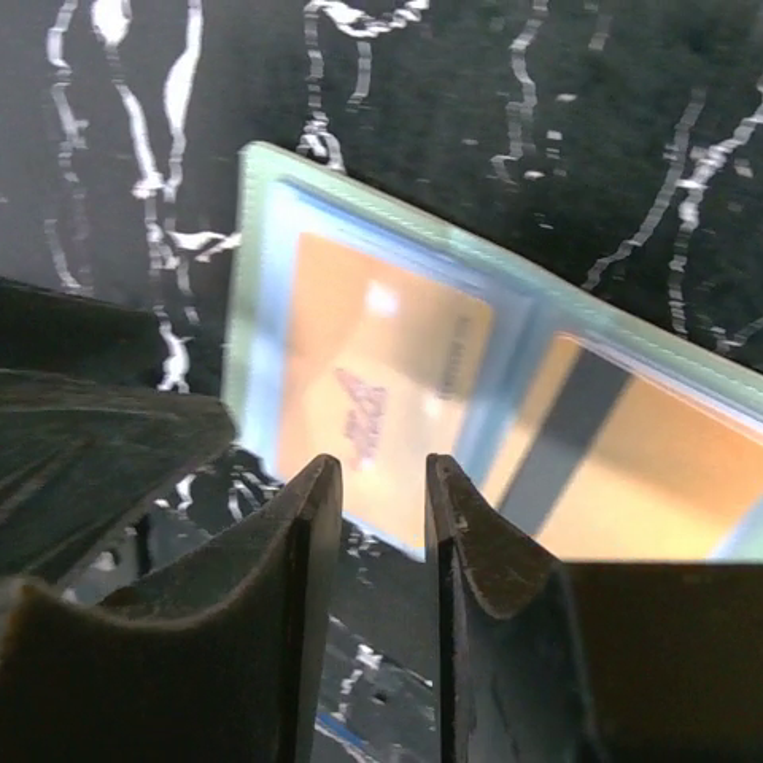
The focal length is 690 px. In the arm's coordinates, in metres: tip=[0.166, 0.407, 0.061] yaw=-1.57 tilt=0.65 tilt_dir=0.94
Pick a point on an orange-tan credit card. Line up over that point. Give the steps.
Orange-tan credit card: at (387, 334)
Where the gripper would land: (457, 396)
Error right in the picture ≈ -0.021 m
Error up in the picture ≈ 0.012 m
Picture right, in the arm's axes = (cos(yaw), sin(yaw)) = (cos(-1.57), sin(-1.57)) = (0.001, -1.000)
Picture up, in the arm's axes = (-sin(yaw), cos(yaw)) = (1.000, 0.001)
Move = error right · picture right + error up · picture up = -0.021 · (0.001, -1.000) + 0.012 · (1.000, 0.001) = (0.012, 0.021) m
Goal = tip + move = (0.166, 0.407) + (0.012, 0.021) = (0.178, 0.428) m
Length of the move = √(0.012² + 0.021²) = 0.024 m
Lined up already (within 0.02 m)? 0.024 ≥ 0.02, so no
